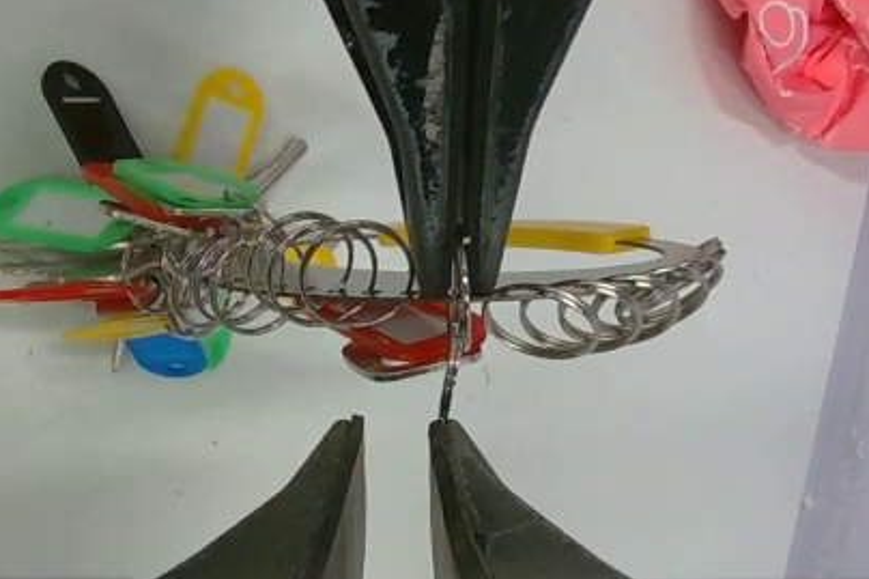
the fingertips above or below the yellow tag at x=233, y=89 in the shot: Below.
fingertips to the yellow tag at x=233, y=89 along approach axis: 5.9 in.
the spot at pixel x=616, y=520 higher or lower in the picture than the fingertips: Lower.
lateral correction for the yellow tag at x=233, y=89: 2.1 in left.
